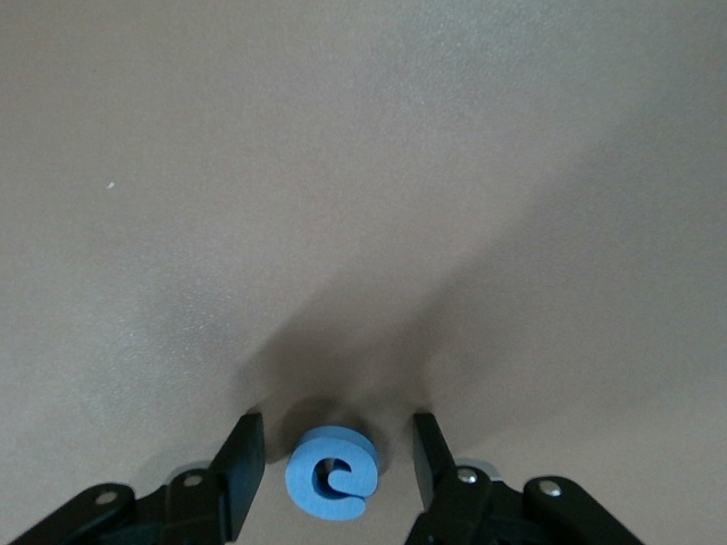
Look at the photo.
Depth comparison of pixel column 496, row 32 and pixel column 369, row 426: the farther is pixel column 369, row 426.
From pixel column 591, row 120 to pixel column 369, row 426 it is 12.4cm.
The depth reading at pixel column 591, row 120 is 13.5cm.
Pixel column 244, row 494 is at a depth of 13.4cm.
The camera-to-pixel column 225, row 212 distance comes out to 14.4cm.
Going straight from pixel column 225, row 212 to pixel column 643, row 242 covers 13.6cm.
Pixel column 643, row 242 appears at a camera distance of 14.0cm.
